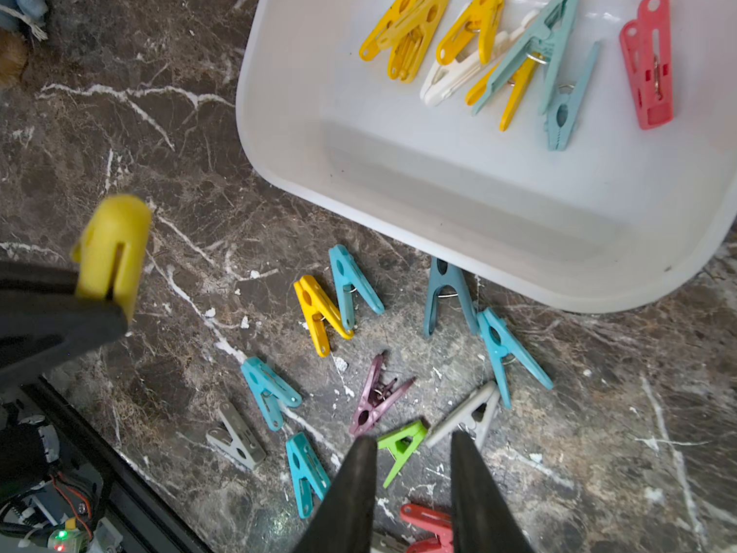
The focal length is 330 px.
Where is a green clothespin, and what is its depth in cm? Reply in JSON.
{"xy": [400, 445], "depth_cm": 22.3}
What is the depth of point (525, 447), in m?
0.203
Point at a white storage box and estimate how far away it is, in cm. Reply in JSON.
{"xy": [451, 187], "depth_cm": 21.4}
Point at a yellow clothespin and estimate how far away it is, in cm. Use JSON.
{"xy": [112, 247], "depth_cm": 10.1}
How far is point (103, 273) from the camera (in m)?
0.105
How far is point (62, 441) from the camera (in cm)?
33.9
